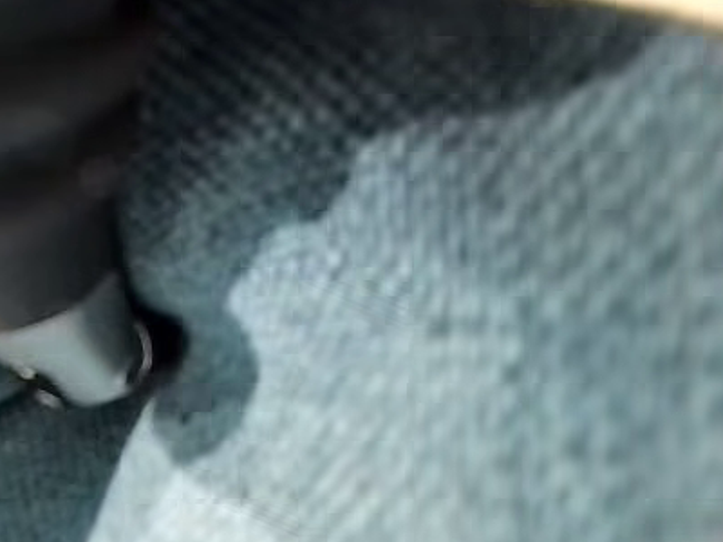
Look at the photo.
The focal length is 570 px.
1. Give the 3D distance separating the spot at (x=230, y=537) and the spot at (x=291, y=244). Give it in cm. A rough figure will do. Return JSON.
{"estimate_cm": 4}
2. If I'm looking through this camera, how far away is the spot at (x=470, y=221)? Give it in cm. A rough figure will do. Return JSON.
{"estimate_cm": 6}
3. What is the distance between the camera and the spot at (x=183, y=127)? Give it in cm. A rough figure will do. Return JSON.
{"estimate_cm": 7}
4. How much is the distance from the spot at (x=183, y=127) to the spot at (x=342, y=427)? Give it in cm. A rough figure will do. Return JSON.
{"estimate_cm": 4}
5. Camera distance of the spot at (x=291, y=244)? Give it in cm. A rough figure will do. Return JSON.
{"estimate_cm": 7}
